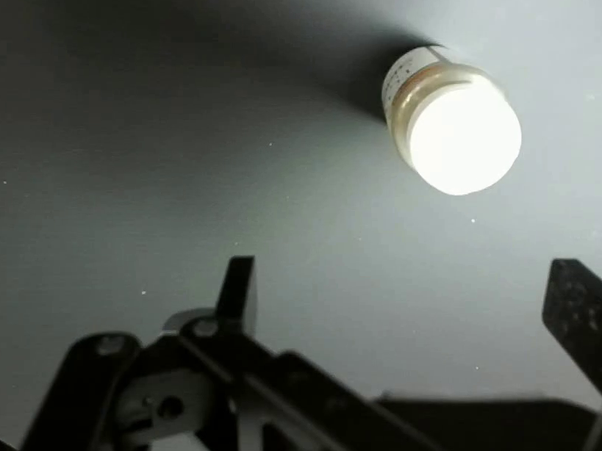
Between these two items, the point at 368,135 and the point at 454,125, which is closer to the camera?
the point at 454,125

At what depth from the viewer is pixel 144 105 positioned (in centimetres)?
31.8

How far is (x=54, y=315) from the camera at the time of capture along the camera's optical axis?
0.385 metres

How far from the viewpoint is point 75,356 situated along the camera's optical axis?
10.4cm

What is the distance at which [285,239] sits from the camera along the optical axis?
1.137 feet

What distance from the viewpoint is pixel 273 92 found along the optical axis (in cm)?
30.9

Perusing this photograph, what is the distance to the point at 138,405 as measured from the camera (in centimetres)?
10.9

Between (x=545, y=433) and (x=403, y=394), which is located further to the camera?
(x=403, y=394)

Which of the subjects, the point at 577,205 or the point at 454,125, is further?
the point at 577,205

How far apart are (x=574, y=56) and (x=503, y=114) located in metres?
0.125

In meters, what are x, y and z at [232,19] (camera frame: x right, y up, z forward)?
(-0.038, 0.113, 0.294)

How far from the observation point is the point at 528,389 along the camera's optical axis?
0.382 meters

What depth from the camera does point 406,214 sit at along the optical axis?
13.14 inches

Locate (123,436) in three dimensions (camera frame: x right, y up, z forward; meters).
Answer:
(-0.033, -0.039, 0.102)

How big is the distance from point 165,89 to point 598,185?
0.260 metres

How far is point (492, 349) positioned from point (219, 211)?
20.8 cm

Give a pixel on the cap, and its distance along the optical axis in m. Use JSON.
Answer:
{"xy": [465, 143], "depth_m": 0.203}

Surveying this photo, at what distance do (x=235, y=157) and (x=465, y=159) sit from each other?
0.523ft
